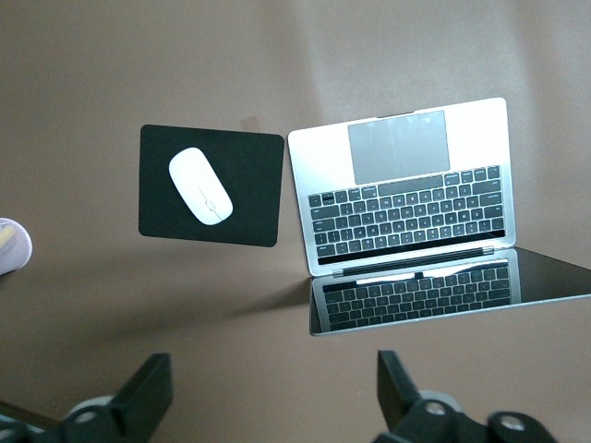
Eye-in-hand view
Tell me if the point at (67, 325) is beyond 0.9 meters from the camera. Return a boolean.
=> False
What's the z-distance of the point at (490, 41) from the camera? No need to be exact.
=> 0.48 meters.
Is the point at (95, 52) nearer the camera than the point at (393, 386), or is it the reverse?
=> The point at (393, 386).
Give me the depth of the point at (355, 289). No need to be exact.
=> 0.45 meters.
